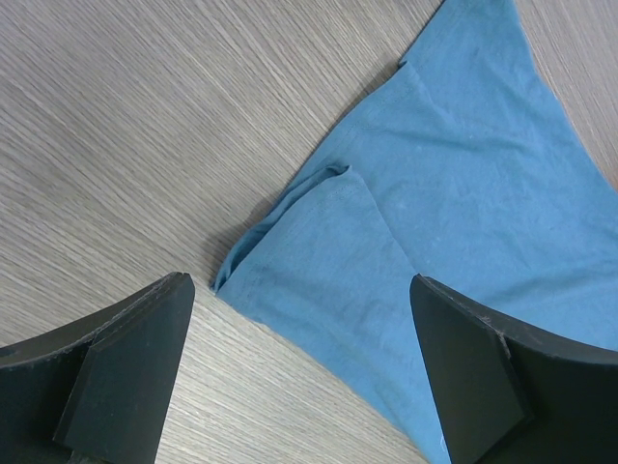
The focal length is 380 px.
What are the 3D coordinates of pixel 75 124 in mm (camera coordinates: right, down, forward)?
(-126, -59, 201)

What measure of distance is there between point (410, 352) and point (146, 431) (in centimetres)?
24.9

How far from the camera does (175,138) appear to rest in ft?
0.739

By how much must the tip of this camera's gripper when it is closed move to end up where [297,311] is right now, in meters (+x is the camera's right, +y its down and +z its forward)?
(-0.005, 0.034, 0.105)

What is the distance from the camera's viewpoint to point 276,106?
0.251 metres

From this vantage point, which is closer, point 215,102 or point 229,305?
point 215,102

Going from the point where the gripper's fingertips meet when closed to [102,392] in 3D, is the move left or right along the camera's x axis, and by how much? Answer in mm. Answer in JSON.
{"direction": "left", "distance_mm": 42}

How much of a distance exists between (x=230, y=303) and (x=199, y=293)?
24 mm

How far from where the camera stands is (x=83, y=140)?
8.02 inches

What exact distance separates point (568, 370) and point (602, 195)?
491 millimetres

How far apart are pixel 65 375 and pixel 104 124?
0.176m

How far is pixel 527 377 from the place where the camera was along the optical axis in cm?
7.2

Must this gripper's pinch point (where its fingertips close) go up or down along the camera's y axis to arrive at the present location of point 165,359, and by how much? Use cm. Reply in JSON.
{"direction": "down", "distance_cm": 2.2}

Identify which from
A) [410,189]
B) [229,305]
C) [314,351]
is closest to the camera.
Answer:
[229,305]

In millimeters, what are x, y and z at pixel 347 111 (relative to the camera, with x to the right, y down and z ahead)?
(27, -89, 277)

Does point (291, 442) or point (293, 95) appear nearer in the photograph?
point (293, 95)

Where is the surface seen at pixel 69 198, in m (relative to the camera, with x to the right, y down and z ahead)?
(-0.131, -0.019, 0.204)

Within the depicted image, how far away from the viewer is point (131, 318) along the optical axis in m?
0.097

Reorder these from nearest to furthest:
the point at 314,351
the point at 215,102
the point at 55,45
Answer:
the point at 55,45, the point at 215,102, the point at 314,351

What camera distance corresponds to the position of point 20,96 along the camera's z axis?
0.621 feet

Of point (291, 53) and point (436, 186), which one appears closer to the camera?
point (291, 53)

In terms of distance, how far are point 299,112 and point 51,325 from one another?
19.8cm

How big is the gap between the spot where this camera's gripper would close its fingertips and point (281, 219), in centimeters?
10.4

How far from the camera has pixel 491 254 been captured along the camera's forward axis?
36.5 cm

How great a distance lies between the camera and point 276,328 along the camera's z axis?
0.247 metres

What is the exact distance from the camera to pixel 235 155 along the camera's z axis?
0.243 metres

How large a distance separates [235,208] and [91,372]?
0.574 feet
